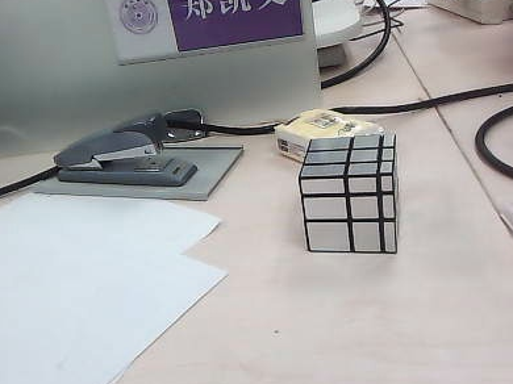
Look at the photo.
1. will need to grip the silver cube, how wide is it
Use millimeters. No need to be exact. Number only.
58
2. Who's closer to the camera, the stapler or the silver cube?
silver cube
